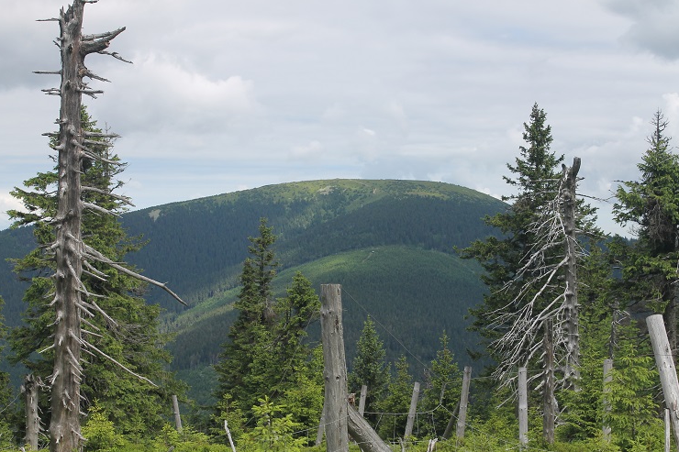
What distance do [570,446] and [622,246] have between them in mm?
7608

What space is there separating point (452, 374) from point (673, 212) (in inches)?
1005

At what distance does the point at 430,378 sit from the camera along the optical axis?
36.3m

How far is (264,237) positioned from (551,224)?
16933mm

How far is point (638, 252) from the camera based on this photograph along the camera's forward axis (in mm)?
19500

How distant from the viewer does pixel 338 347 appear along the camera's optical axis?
7666 millimetres

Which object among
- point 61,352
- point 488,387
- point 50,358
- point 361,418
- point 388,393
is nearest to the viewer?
point 361,418

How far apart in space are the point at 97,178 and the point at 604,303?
69.4 ft

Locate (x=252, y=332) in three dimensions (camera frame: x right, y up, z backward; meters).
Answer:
(-4.61, -5.66, -30.01)

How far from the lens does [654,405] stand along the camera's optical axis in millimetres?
11070

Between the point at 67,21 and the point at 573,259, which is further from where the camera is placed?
the point at 573,259

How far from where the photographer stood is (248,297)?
31.6 meters

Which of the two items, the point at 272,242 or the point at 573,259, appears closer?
the point at 573,259

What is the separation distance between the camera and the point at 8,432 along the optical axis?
74.0 ft

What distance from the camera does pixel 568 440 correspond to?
761 inches

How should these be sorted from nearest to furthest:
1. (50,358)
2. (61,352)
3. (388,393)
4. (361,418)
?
1. (361,418)
2. (61,352)
3. (50,358)
4. (388,393)

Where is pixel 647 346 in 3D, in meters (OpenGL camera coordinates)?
(11.20, -4.38, -20.43)

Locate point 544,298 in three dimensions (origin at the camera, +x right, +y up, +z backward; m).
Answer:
(8.39, -2.97, -23.05)

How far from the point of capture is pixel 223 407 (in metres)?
27.4

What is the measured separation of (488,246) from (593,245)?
36.8 ft

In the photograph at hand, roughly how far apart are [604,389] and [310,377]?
657 inches

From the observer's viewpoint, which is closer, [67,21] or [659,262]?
[67,21]

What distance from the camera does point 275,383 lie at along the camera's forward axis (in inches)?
996
